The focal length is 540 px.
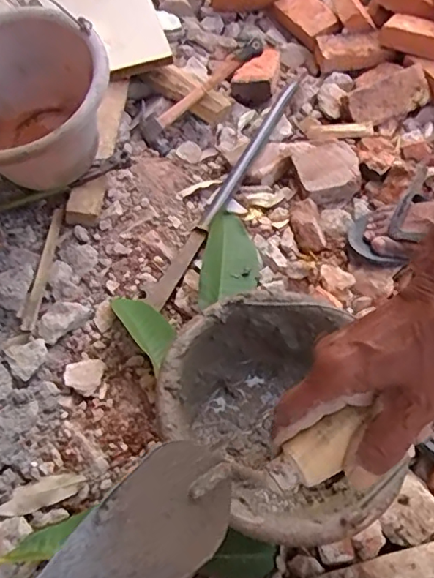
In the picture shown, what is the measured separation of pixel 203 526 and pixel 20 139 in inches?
27.81

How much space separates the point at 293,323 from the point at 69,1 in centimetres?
85.3

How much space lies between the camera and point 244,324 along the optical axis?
2.020 ft

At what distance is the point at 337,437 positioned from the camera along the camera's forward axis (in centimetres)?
31.0

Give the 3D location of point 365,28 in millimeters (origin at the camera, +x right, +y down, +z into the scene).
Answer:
(301, -530, 1098)

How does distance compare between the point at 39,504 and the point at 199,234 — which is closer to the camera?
the point at 39,504

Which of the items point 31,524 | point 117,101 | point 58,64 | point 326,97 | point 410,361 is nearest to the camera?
point 410,361

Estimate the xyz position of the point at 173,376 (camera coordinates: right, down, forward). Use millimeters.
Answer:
(-43, 87, 542)

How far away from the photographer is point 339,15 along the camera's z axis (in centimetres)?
109.5

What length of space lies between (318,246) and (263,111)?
1.046 ft

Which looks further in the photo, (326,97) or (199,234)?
(326,97)

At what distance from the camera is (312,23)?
1124 millimetres

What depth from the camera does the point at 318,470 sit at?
30.6cm

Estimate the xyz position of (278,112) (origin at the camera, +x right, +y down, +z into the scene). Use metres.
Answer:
(0.113, -0.325, 0.992)

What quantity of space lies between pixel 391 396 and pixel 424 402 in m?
0.02

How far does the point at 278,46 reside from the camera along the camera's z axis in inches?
45.23

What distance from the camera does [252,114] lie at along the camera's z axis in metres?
1.03

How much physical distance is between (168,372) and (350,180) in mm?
519

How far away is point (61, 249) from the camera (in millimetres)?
793

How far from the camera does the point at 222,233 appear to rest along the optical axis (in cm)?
82.7

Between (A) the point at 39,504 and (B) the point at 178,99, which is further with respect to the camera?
(B) the point at 178,99

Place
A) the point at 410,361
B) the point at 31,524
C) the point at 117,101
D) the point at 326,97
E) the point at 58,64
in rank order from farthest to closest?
the point at 326,97, the point at 117,101, the point at 58,64, the point at 31,524, the point at 410,361

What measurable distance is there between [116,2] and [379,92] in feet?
1.90
